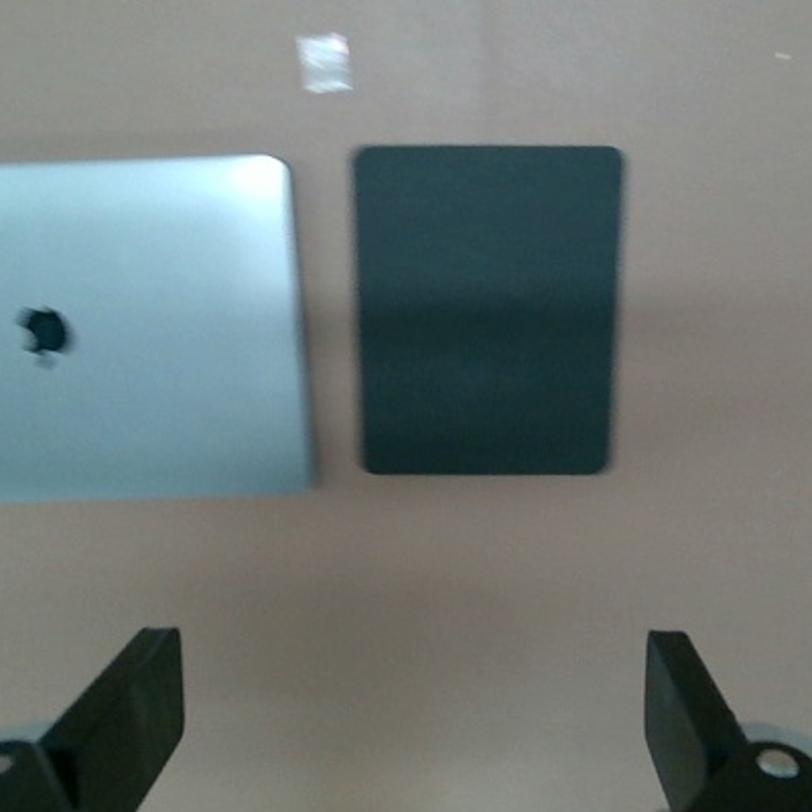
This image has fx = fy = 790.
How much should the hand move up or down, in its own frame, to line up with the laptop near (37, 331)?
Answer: 5 cm up
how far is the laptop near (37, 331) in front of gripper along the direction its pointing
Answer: 32 cm
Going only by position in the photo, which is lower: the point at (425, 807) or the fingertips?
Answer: the point at (425, 807)
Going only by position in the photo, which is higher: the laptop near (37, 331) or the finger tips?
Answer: the laptop near (37, 331)
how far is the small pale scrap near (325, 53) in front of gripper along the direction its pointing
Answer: 31 cm
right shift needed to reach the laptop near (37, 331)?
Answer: no
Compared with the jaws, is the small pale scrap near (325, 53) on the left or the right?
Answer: left
